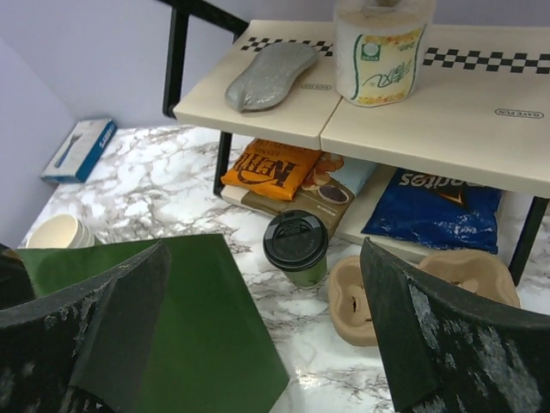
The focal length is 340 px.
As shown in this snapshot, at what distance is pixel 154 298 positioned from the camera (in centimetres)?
13.3

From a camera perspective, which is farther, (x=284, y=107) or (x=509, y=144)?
(x=284, y=107)

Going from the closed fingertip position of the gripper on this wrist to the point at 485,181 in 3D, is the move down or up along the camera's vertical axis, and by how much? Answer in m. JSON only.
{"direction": "up", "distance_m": 0.046}

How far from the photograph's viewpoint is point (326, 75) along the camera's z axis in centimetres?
45.1

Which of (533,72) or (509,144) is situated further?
(533,72)

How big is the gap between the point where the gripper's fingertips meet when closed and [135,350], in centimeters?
6.2

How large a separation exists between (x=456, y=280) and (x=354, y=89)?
0.911 feet

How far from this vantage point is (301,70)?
17.73 inches

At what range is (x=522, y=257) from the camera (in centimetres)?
43.8

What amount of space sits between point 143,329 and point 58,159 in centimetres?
89.4

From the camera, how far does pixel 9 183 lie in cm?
76.0

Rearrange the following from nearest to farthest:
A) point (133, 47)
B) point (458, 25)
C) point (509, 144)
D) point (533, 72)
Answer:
point (509, 144), point (533, 72), point (458, 25), point (133, 47)

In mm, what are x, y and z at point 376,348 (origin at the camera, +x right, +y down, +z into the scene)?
(136, 192, 460)

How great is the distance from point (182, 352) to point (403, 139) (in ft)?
0.986

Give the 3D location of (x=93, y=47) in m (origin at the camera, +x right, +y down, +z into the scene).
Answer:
(-0.396, -0.345, 0.718)

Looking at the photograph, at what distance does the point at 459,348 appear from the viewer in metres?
0.071

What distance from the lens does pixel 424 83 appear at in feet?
1.316

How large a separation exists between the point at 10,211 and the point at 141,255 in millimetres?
842

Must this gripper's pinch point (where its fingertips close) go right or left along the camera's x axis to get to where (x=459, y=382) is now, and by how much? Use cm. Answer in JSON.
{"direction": "right", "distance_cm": 4.5}

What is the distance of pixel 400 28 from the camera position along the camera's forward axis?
0.320m

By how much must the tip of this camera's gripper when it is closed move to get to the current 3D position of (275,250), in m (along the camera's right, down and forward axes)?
(0.004, 0.037, 0.301)

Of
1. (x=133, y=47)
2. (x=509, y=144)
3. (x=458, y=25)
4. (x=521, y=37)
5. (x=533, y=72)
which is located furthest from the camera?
(x=133, y=47)

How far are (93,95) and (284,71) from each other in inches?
24.32

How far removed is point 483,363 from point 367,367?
437 millimetres

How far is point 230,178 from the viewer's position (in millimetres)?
628

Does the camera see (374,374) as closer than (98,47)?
Yes

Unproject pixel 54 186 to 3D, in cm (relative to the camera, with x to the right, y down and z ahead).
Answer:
(-56.7, -5.6, 84.9)
